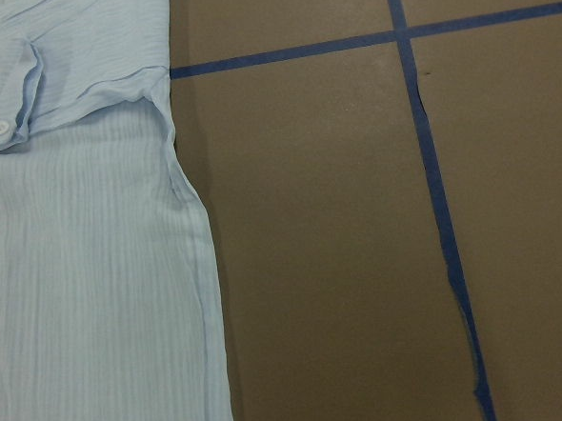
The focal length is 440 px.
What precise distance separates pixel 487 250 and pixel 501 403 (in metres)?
0.091

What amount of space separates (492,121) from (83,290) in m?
0.309

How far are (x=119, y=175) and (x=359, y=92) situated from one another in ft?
0.621

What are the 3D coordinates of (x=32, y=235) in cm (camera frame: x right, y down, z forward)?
(-18.2, 1.9, 32.1)

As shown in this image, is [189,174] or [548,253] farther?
[189,174]

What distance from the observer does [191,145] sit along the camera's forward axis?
332 millimetres

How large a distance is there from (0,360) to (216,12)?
1.014 ft

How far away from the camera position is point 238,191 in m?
0.316

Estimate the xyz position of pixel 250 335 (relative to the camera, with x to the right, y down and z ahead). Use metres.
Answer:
(-0.019, 0.081, 0.285)

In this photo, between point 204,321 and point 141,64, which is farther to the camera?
point 141,64

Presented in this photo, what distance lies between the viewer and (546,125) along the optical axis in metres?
0.303

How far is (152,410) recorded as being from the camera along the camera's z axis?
0.907 feet

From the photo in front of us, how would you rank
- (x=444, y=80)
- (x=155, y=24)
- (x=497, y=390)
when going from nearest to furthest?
(x=497, y=390) → (x=444, y=80) → (x=155, y=24)

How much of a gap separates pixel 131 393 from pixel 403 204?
0.709 feet

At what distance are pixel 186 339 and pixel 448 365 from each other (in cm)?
16.4

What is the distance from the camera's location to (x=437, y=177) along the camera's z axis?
30.1 cm

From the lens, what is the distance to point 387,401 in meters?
0.264

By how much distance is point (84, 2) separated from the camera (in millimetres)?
388

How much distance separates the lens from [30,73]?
14.40 inches

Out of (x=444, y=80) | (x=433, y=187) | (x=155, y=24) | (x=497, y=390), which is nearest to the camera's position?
(x=497, y=390)

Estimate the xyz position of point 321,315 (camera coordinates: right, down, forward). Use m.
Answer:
(0.026, 0.067, 0.283)

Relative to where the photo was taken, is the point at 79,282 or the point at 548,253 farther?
the point at 79,282

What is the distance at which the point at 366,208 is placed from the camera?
0.301m
